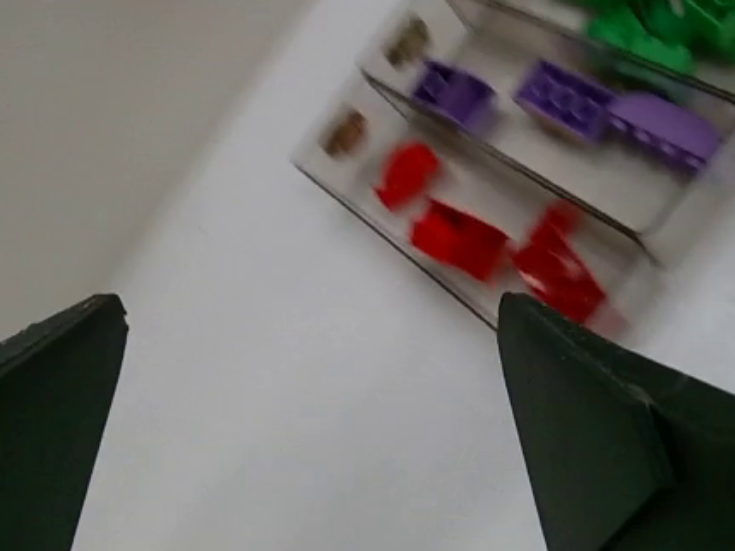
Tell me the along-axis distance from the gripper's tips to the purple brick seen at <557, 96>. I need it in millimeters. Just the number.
241
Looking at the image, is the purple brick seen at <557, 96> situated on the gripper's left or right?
right
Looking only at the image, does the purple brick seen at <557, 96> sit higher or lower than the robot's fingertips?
higher
